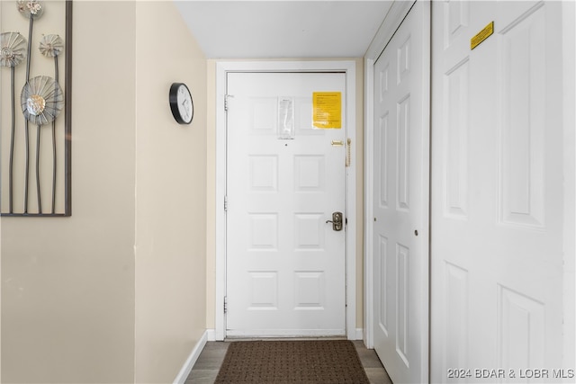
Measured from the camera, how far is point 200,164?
236cm

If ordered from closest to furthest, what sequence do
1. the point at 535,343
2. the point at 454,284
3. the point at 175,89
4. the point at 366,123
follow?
1. the point at 535,343
2. the point at 454,284
3. the point at 175,89
4. the point at 366,123

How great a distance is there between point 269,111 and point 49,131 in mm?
1494

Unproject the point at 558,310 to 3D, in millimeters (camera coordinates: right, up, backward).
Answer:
(665, -292, -821)

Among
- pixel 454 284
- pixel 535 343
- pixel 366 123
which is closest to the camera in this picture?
pixel 535 343

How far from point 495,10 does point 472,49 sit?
0.48 ft

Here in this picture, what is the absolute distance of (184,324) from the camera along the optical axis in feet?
6.63

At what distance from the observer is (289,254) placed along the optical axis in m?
2.57

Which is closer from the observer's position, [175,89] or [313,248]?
[175,89]

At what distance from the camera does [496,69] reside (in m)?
1.07

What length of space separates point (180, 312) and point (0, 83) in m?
1.40

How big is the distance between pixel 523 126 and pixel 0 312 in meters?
2.04

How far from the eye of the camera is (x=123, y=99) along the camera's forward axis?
137cm

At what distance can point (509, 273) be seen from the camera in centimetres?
100

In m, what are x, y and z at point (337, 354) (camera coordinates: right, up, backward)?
(0.34, -1.11, -2.29)

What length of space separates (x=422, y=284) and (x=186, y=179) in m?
1.44

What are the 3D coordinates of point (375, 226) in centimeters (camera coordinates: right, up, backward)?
(60, -23, -228)

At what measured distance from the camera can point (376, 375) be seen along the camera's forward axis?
2.04m

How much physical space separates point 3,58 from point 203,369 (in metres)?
1.95

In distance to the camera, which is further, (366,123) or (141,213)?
(366,123)

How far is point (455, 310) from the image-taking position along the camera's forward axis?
1.32 m

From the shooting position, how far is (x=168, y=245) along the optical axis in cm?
175

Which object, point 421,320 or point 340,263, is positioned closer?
point 421,320
